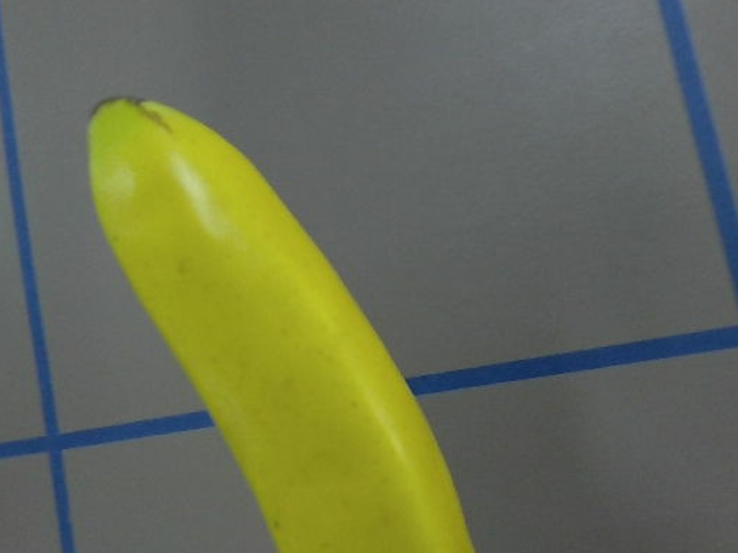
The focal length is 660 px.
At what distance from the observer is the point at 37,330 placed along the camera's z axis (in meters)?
0.40

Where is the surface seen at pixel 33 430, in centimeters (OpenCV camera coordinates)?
(-21.0, 9.6, 39.9)

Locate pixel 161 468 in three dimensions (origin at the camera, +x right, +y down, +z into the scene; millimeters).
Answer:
(-121, 112, 376)

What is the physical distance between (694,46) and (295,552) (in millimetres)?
314

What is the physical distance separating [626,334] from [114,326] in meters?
0.29

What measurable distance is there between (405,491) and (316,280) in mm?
43

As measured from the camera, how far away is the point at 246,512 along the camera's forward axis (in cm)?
36.2

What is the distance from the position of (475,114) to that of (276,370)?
262 mm

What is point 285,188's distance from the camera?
0.37 m

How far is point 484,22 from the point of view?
1.160 feet

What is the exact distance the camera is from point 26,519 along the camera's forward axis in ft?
1.30

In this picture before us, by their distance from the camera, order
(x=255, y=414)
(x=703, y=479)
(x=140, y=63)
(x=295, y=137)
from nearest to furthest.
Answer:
1. (x=255, y=414)
2. (x=703, y=479)
3. (x=295, y=137)
4. (x=140, y=63)

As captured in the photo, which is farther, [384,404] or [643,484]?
[643,484]

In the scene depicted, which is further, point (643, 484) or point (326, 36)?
point (326, 36)

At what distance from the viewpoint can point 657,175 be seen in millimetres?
327

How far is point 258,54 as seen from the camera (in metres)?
0.38

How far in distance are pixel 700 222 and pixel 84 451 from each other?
363 mm

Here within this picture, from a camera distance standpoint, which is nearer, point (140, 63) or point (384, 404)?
point (384, 404)

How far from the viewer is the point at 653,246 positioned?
325mm

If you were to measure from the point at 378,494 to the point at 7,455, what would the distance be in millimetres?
374

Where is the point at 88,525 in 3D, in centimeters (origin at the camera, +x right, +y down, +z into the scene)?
(-16.9, 15.0, 38.5)

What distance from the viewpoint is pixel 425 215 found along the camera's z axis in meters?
0.35

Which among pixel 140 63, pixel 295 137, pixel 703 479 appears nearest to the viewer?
pixel 703 479
